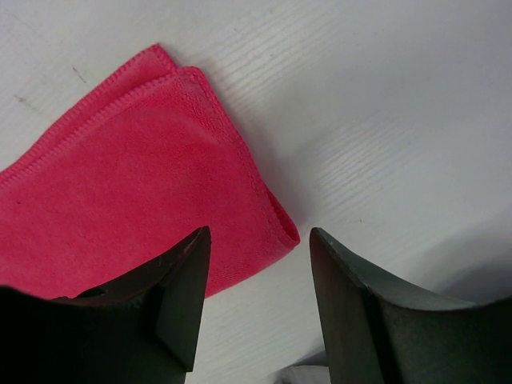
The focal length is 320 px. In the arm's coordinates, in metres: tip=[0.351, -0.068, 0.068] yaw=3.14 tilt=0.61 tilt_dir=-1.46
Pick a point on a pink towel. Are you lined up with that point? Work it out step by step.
Pink towel: at (146, 163)
Spot straight below the gripper: (266, 202)
Gap right in the picture ≈ -0.077 m
Gap up in the picture ≈ 0.025 m
Picture right, in the arm's axes = (cos(yaw), sin(yaw)) = (cos(3.14), sin(3.14)) = (-1.000, 0.002)
Picture up, in the arm's axes = (-sin(yaw), cos(yaw)) = (-0.002, -1.000)
Move = gap right × picture right + gap up × picture up = -0.077 × (-1.000, 0.002) + 0.025 × (-0.002, -1.000) = (0.077, -0.025) m
New position = tip + move = (0.351, -0.068) + (0.077, -0.025) = (0.428, -0.093) m
Distance to move = √(0.077² + (-0.025)²) = 0.081 m
Lined up (within 0.02 m)? 0.081 ≥ 0.02, so no
